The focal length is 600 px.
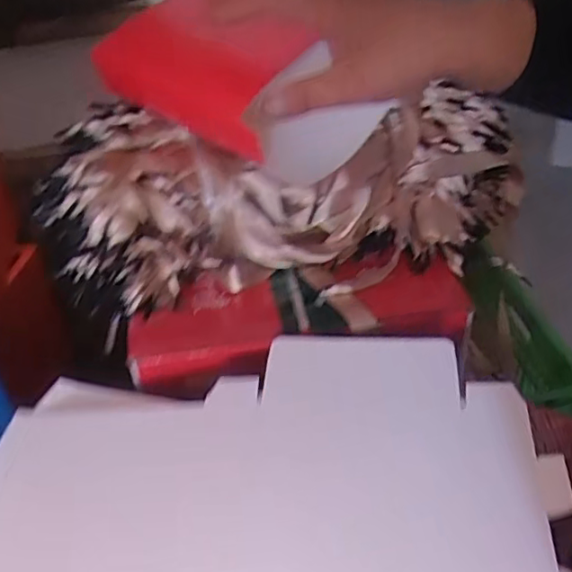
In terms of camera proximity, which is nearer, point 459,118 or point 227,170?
point 227,170

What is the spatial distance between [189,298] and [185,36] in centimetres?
25.2

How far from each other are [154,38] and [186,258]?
0.779 ft

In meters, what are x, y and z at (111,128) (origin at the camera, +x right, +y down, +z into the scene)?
(-0.151, -0.137, 0.526)

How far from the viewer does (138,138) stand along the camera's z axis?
1.737ft

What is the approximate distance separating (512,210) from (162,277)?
0.345 metres

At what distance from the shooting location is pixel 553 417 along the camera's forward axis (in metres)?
0.415

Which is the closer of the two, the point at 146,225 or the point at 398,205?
the point at 146,225

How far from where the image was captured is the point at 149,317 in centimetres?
47.4

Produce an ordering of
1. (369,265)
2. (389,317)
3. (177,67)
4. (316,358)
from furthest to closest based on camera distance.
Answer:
1. (177,67)
2. (369,265)
3. (389,317)
4. (316,358)

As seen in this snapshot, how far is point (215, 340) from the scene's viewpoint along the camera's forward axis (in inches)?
18.01

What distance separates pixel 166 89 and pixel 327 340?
38.4 centimetres

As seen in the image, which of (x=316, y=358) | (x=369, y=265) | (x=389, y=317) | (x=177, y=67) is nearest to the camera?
(x=316, y=358)

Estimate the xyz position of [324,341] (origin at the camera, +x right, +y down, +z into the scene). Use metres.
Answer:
(0.027, 0.039, 0.428)

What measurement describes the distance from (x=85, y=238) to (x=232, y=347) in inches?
5.98

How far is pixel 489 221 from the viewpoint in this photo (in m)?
0.579

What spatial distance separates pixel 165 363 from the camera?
1.491 ft

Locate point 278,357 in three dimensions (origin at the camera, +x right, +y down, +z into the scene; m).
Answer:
(-0.005, 0.050, 0.419)

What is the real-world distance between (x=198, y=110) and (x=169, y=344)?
31.0 cm

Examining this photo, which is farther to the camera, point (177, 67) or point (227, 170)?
point (177, 67)

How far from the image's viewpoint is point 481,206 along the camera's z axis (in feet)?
1.859

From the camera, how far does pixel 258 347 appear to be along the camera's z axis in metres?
0.457

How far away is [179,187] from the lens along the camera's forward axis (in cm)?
49.9
